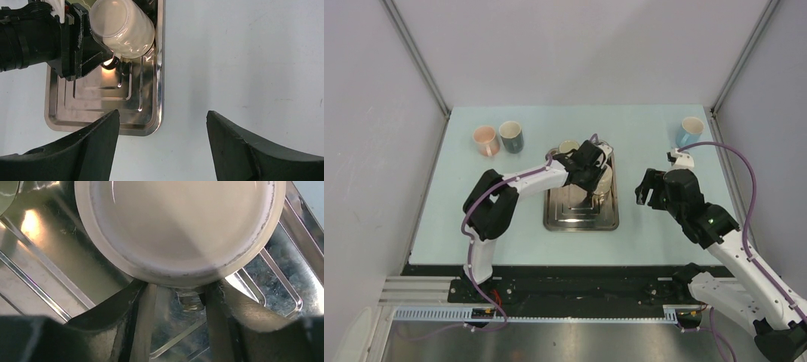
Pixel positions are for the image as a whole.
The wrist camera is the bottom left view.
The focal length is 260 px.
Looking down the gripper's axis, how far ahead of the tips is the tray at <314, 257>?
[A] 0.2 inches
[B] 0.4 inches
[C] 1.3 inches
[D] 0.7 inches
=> C
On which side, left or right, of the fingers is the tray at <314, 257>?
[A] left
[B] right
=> B
